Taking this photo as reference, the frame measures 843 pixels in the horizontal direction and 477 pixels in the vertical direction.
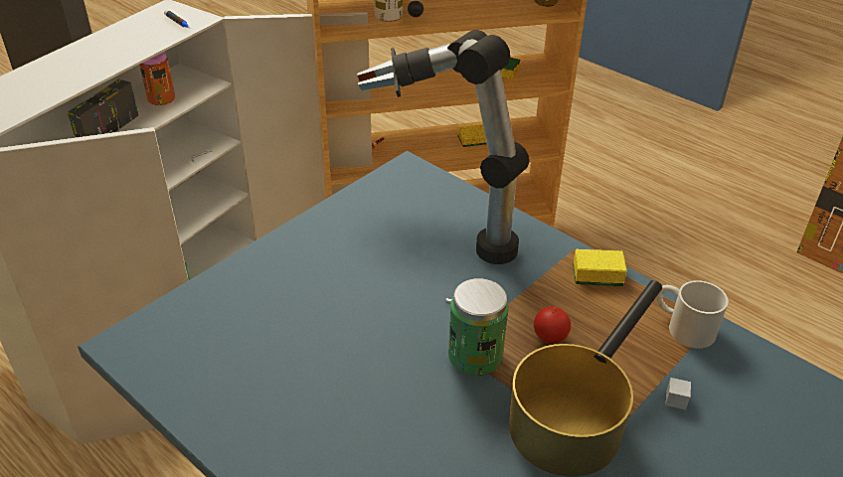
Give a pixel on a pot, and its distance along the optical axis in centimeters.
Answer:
[575, 400], 128.3 centimeters

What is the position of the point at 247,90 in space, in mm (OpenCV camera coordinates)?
(-465, -394, 2224)

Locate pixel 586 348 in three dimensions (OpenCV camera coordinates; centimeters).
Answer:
(24.6, 16.4, 124.4)

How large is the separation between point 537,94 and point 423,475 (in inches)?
54.50

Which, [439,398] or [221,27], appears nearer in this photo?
[439,398]

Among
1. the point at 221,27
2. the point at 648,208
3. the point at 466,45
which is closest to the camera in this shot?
the point at 466,45

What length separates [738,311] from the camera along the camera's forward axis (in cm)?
261.1

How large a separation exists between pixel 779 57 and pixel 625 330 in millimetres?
3160

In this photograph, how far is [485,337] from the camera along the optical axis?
4.145 ft

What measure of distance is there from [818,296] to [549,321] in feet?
5.57

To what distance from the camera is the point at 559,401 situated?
4.202ft

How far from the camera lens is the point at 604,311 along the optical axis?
4.723 ft

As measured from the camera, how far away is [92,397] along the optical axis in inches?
82.74

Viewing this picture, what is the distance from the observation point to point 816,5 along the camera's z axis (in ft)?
14.36

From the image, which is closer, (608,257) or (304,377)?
(304,377)

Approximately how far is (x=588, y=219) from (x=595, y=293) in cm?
152.3

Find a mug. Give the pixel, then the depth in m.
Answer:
(693, 321), 1.343 m

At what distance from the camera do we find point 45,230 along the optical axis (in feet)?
5.78

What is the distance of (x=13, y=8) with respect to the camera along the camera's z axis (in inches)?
115.53
